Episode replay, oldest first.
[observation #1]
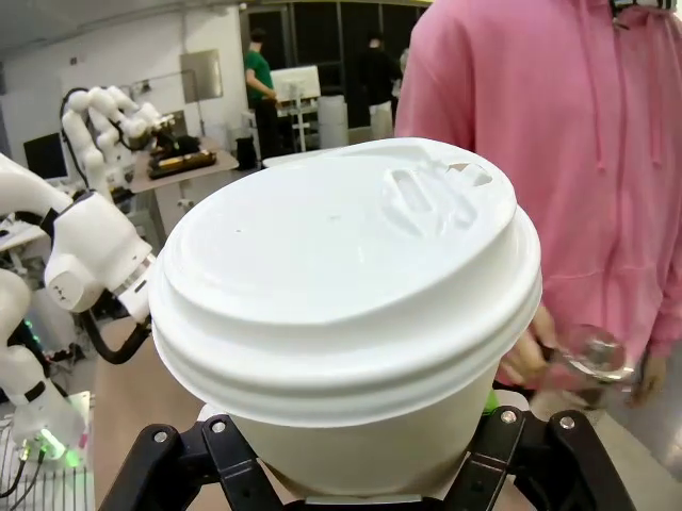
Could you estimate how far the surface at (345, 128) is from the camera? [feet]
15.6 feet
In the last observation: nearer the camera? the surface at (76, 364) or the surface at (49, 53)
the surface at (76, 364)
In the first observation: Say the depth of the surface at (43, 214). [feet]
1.6 feet
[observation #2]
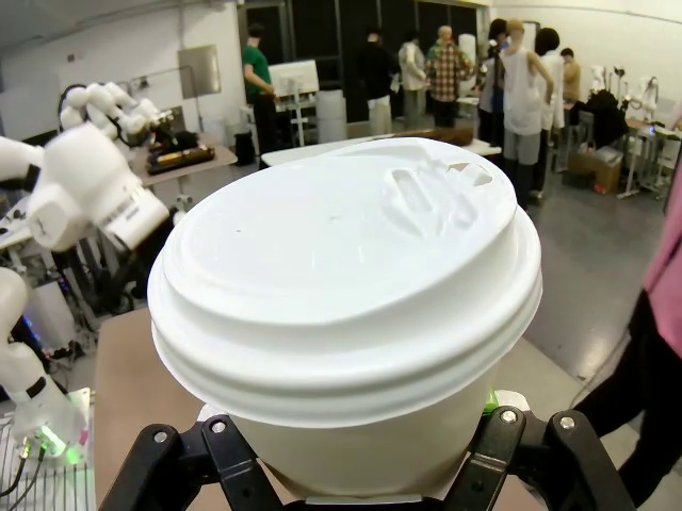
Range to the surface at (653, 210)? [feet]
10.1 feet
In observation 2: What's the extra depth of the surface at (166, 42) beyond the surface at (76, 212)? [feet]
14.2 feet
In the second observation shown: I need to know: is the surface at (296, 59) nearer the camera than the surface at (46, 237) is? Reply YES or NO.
NO
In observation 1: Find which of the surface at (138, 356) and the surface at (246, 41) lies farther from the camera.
the surface at (246, 41)
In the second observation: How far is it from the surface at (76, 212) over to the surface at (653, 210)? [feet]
14.8 feet
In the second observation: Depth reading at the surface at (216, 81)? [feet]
17.6 feet
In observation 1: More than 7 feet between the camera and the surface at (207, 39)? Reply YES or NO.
YES
